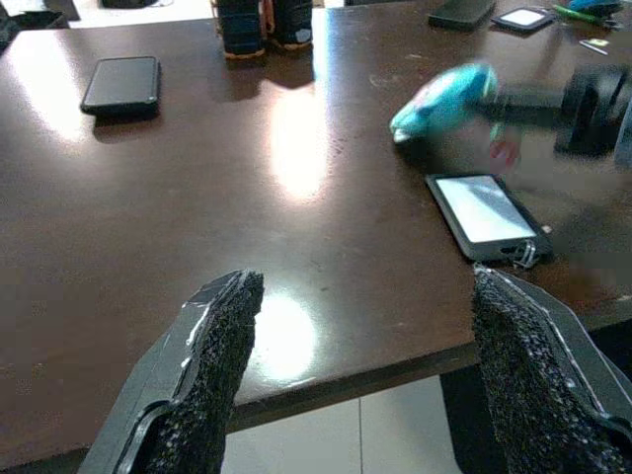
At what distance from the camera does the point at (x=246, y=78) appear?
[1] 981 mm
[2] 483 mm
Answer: 2
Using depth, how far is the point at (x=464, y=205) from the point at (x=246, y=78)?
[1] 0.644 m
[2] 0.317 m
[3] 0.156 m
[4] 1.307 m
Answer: 2
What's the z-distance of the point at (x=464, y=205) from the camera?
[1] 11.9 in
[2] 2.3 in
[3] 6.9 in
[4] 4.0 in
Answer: 1
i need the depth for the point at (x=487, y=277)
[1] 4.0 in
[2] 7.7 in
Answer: 1
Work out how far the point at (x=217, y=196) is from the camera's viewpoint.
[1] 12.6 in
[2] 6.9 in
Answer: 1
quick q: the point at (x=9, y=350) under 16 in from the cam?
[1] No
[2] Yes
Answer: 2
